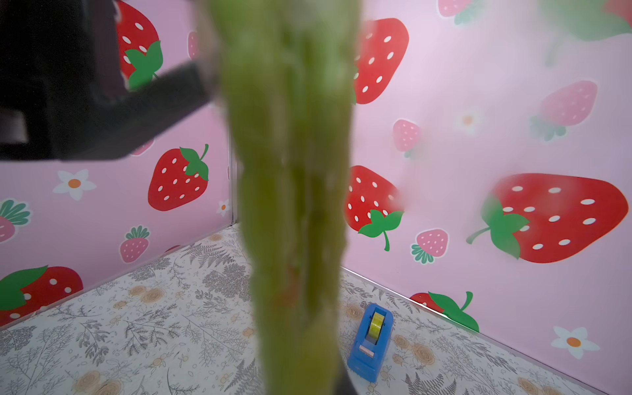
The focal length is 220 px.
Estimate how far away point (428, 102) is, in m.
0.471
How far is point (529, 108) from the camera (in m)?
0.394
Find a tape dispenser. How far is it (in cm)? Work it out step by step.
Pixel: (371, 345)
Edge pixels: (355, 336), (386, 347)
Size in the image = sqrt((386 - 355)^2 + (347 - 336)^2) = 33 px
Actual size ≈ 5.7 cm
Distance = focal length * actual size / size in the image = 220 * 5.7 / 33 = 38.0 cm
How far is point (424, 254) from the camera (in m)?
0.541
